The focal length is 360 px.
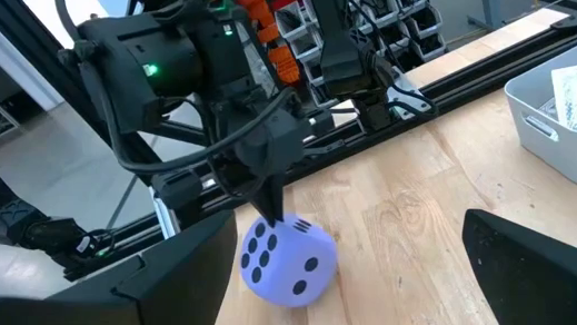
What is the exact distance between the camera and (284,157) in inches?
11.58

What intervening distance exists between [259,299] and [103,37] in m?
0.341

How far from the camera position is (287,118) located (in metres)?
0.297

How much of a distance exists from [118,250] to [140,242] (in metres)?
0.052

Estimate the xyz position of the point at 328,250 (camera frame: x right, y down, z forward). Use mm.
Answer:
(44, 96, 389)

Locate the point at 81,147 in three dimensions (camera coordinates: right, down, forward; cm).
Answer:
(-236.4, -17.3, 429.9)

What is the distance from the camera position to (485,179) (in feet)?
1.386

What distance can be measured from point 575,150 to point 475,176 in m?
0.115

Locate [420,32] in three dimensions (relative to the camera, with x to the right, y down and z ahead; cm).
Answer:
(76.2, -74.4, 200.7)

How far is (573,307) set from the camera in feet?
0.206

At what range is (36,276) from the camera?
2.504 metres

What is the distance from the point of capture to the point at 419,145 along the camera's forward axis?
1.735ft

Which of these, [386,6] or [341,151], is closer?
[341,151]

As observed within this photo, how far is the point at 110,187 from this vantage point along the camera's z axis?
10.224 feet

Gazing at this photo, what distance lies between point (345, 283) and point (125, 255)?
1.501 feet

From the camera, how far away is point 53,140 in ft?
16.180

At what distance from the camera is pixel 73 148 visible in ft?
14.380

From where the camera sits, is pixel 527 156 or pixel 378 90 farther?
pixel 378 90

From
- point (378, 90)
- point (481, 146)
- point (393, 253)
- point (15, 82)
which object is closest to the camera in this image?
point (393, 253)

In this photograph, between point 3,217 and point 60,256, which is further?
point 60,256

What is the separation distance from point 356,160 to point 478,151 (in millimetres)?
182

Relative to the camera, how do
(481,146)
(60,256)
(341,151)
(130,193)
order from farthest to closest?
(130,193) > (60,256) > (341,151) > (481,146)

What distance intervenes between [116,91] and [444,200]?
366 mm
